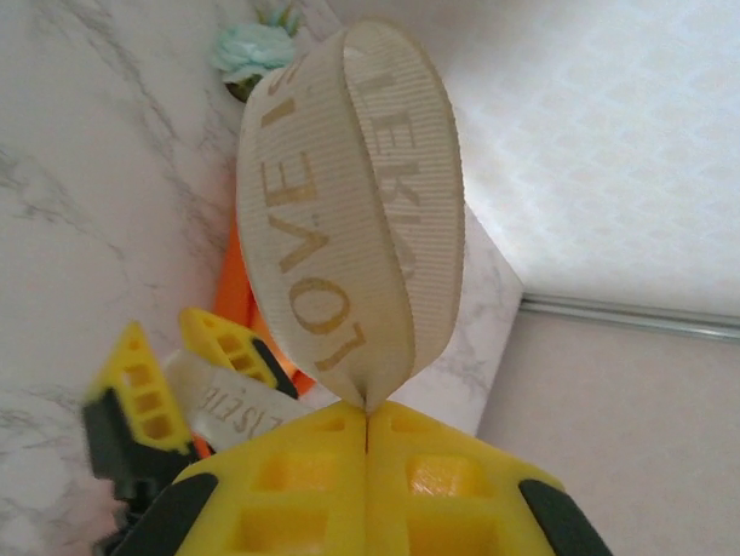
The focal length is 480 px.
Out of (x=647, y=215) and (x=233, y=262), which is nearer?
(x=233, y=262)

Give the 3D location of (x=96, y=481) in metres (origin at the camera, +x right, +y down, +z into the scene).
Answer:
(-0.223, 0.166, 0.379)

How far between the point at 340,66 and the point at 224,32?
0.415m

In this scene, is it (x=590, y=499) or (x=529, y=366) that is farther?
(x=529, y=366)

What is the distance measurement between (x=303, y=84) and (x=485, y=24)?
45.4 centimetres

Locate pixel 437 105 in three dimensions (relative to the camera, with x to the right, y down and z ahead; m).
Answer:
(0.016, -0.040, 0.110)

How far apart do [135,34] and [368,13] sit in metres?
0.246

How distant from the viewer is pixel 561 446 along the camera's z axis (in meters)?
0.822

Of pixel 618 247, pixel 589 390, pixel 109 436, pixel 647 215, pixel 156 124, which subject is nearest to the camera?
pixel 109 436

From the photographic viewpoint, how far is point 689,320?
78.7cm

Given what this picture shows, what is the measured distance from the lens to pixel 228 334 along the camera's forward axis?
0.769ft

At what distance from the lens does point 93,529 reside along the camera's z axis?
0.381 metres

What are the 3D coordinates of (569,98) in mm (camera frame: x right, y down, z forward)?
(211, -190, 501)

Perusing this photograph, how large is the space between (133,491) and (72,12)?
1.121 ft

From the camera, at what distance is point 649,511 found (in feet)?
2.337

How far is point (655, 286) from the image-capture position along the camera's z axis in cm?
76.4

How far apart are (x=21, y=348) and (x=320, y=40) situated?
0.407 m

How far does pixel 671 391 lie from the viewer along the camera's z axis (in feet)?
2.535

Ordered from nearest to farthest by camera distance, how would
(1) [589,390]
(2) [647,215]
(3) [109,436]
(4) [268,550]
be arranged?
(4) [268,550] < (3) [109,436] < (2) [647,215] < (1) [589,390]

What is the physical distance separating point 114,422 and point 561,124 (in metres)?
0.530

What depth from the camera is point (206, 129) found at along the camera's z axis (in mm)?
425

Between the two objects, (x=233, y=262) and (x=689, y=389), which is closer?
(x=233, y=262)

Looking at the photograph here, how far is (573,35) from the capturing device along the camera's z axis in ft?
1.433
